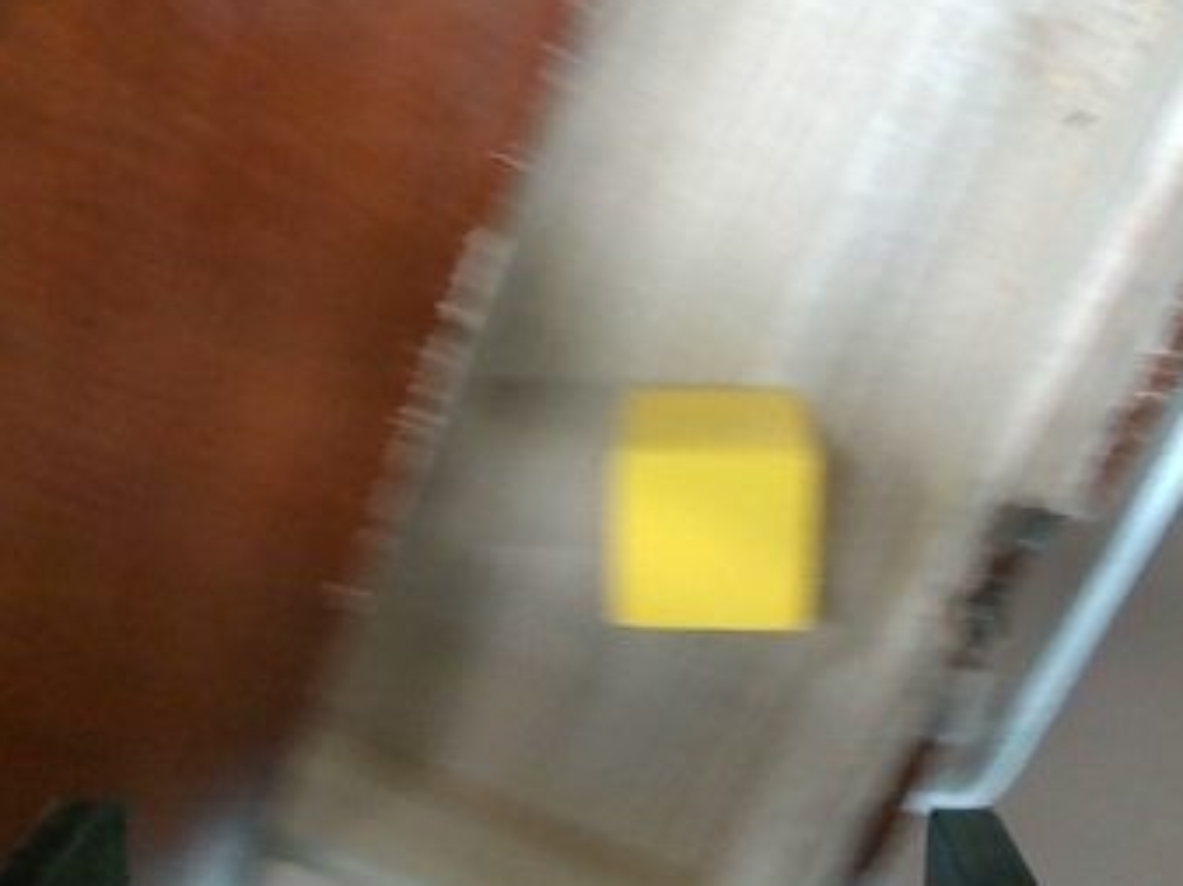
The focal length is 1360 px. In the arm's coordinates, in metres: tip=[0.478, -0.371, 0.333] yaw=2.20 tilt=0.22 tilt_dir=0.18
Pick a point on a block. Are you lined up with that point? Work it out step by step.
Block: at (715, 471)
Where the gripper would land: (651, 329)
Error right in the image ≈ 0.019 m
Error up in the image ≈ -0.021 m
Image right, in the arm's axes = (cos(yaw), sin(yaw)) = (cos(2.20), sin(2.20)) = (-0.589, 0.808)
Image up, in the arm's axes = (-sin(yaw), cos(yaw)) = (-0.808, -0.589)
Move = error right × image right + error up × image up = 0.019 × (-0.589, 0.808) + (-0.021) × (-0.808, -0.589) = (0.006, 0.028) m
Goal = tip + move = (0.478, -0.371) + (0.006, 0.028) = (0.484, -0.343) m
Length of the move = √(0.006² + 0.028²) = 0.029 m
Lined up (within 0.02 m)? 0.029 ≥ 0.02, so no
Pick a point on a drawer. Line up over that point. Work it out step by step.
Drawer: at (946, 85)
Where the gripper would land: (651, 329)
Error right in the image ≈ 0.078 m
Error up in the image ≈ 0.066 m
Image right, in the arm's axes = (cos(yaw), sin(yaw)) = (cos(2.20), sin(2.20)) = (-0.589, 0.808)
Image up, in the arm's axes = (-sin(yaw), cos(yaw)) = (-0.808, -0.589)
Move = error right × image right + error up × image up = 0.078 × (-0.589, 0.808) + 0.066 × (-0.808, -0.589) = (-0.099, 0.024) m
Goal = tip + move = (0.478, -0.371) + (-0.099, 0.024) = (0.379, -0.347) m
Length of the move = √((-0.099)² + 0.024²) = 0.102 m
Lined up before moving (within 0.02 m)? 0.102 ≥ 0.02, so no
